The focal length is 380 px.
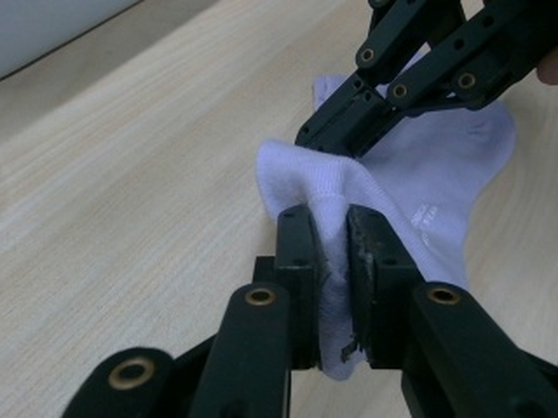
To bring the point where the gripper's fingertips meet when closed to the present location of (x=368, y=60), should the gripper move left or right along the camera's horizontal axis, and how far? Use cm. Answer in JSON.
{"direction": "right", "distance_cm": 1.8}

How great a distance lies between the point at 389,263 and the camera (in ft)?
0.237

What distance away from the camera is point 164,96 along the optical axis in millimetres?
186

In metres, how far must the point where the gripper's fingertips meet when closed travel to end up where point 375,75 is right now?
0.071

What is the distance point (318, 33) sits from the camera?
22.2cm

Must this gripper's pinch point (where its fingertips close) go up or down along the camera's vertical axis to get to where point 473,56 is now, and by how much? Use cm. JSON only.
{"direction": "up", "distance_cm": 5.7}

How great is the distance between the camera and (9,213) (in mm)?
149

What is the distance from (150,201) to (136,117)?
0.046m

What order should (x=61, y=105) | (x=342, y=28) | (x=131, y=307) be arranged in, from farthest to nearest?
(x=342, y=28) > (x=61, y=105) > (x=131, y=307)

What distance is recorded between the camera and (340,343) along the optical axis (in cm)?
8.7

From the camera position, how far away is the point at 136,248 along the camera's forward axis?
0.485ft

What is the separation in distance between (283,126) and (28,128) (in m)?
0.112

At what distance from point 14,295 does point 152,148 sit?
0.076 metres

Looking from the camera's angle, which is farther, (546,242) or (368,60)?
(546,242)

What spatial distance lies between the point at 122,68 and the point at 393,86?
13.5 cm

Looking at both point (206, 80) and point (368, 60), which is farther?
point (206, 80)

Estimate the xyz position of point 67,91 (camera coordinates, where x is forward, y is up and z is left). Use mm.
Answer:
(181, 55, 99)

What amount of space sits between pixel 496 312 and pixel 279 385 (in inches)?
5.37

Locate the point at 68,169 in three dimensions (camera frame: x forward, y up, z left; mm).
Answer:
(161, 16, 87)

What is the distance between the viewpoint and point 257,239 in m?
0.155

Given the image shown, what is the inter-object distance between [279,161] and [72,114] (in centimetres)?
11.9

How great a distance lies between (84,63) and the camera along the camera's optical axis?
0.626 feet

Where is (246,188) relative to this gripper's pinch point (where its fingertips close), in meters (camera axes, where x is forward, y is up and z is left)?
(0.053, 0.016, 0.029)

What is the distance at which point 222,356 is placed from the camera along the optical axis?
5.3cm

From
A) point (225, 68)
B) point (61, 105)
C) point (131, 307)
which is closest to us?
point (131, 307)

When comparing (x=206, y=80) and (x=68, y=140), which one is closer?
(x=68, y=140)

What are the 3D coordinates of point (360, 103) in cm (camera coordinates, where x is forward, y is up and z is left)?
(14.3, 4.0, -3.1)
